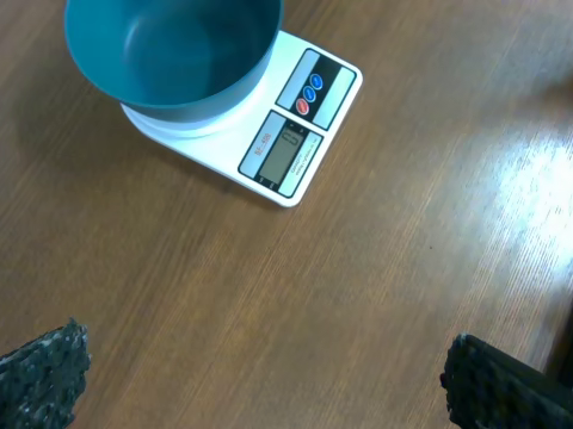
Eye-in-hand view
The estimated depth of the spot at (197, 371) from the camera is 331mm.
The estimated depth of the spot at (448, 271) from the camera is 348mm.
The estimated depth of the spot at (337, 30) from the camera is 403mm.
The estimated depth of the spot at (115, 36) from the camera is 337mm.
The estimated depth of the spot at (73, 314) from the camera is 343mm.
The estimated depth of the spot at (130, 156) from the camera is 375mm.
